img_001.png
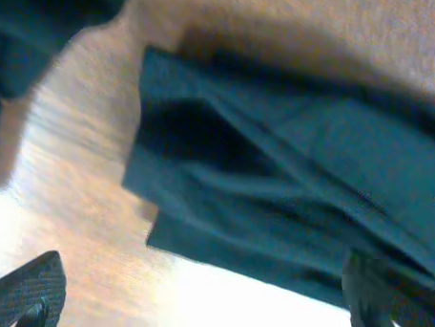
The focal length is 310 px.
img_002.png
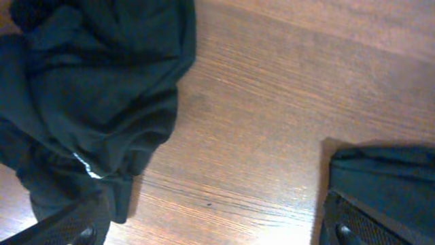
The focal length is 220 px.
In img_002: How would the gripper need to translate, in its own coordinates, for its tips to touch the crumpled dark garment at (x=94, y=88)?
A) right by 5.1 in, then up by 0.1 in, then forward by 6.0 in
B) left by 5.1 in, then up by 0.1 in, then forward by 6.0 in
B) left by 5.1 in, then up by 0.1 in, then forward by 6.0 in
